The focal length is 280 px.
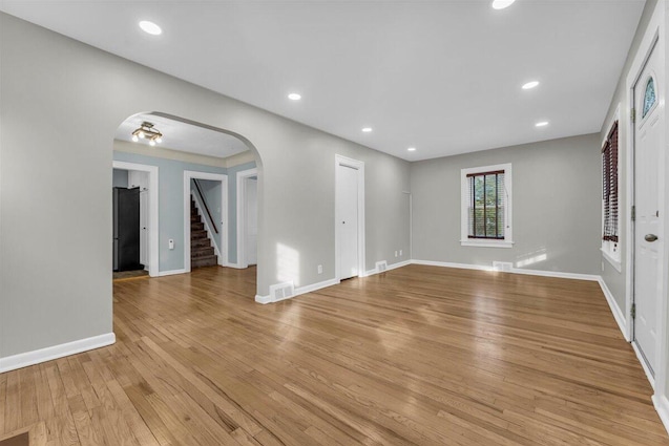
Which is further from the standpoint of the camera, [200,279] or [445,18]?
[200,279]

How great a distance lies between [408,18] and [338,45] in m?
0.61

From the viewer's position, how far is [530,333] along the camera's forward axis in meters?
2.69

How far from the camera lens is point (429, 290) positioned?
443cm

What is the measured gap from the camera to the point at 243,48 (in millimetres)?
2449

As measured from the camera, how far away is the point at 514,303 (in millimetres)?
3640

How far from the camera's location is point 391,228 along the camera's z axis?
6380mm

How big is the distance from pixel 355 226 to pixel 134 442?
14.5 ft

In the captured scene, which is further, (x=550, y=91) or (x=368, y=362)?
(x=550, y=91)

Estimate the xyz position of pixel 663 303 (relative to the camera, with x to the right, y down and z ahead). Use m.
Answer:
(1.80, 0.44, 1.53)

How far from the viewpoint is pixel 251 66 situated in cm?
273

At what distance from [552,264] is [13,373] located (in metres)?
7.29

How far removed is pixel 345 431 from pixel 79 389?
5.76 ft

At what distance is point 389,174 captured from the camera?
635 cm

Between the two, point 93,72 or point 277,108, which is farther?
point 277,108

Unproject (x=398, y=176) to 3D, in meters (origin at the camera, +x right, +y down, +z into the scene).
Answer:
(1.53, -1.10, 6.68)

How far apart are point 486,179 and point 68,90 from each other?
6.70 m

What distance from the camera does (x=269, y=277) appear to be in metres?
3.78

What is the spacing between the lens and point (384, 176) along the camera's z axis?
622 centimetres

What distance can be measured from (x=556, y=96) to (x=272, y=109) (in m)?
3.55

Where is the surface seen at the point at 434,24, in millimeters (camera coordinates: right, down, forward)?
(768, -1527, 2150)

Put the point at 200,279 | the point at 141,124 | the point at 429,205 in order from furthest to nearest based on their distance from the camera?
the point at 429,205 → the point at 200,279 → the point at 141,124

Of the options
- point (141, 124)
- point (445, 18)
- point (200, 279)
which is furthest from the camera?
point (200, 279)
